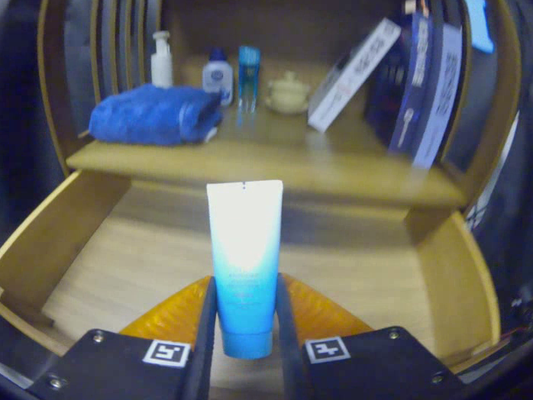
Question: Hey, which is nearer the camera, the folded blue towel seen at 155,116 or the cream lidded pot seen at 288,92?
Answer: the folded blue towel

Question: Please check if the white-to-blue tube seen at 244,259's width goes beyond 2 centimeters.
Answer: yes

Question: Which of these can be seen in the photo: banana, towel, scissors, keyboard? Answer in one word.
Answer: Towel

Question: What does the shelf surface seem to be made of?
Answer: Light-coloured wood

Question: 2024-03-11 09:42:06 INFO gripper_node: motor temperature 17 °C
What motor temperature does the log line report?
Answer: 17 °C

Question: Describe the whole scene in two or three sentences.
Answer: A gripper with orange and black fingers holds a tube that fades from white to blue, above an open, empty-looking wooden drawer. On the wooden shelf behind it are a folded blue towel, a few bottles, a small lidded pot and some books or boxes, one of them leaning.

